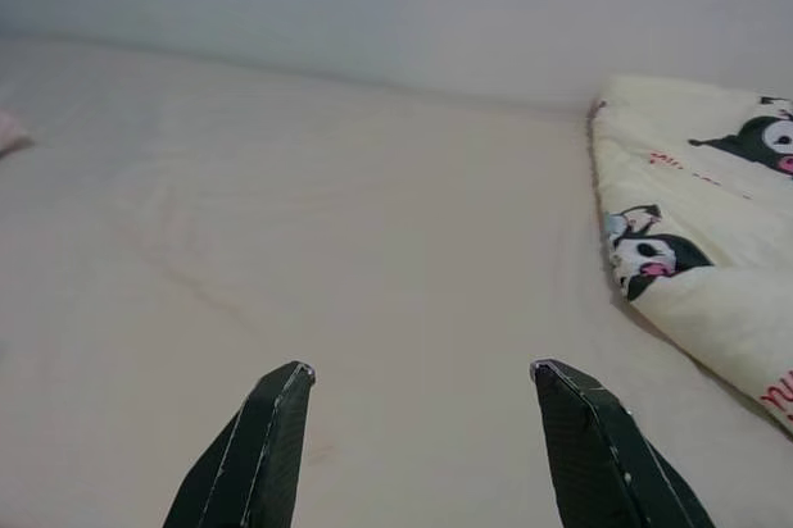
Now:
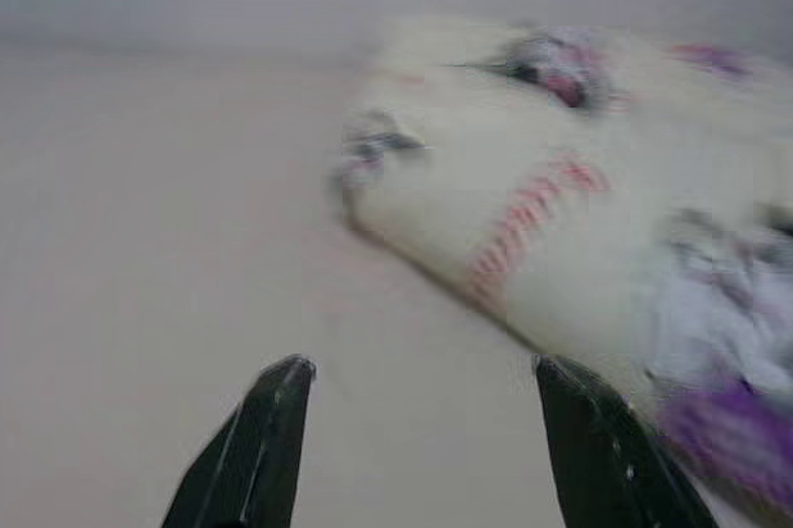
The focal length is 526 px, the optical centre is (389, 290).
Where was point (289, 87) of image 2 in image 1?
[517, 138]
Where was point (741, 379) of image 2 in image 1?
out of view
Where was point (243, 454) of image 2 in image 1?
on the gripper
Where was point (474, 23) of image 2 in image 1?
[714, 95]
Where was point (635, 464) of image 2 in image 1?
on the gripper
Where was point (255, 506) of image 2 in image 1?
on the gripper
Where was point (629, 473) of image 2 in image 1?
on the gripper
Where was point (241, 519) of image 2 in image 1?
on the gripper
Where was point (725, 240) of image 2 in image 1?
out of view
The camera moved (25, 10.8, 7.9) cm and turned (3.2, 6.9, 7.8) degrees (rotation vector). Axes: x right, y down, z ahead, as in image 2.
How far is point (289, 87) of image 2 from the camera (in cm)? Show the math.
Same point in image 1: (517, 138)
Lens distortion: small
With the camera's turn undone = (517, 138) rotated by (-3.2, -6.9, -7.8) degrees = (431, 161)
Disparity in x = 431 − 289 = 142 px
Pixels from centre = 431 − 389 = 42 px
Depth = (focal length × move right − pixels from centre × move ahead) / disparity = (526 × 25 − 42 × 7.9) / 142 = (13150 − 331.8) / 142 = 12818.2 / 142 = 90.3 cm
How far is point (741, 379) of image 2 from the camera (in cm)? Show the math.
Same point in image 1: out of view, so can't triangulate
Estimated depth ≈ 30.0 cm
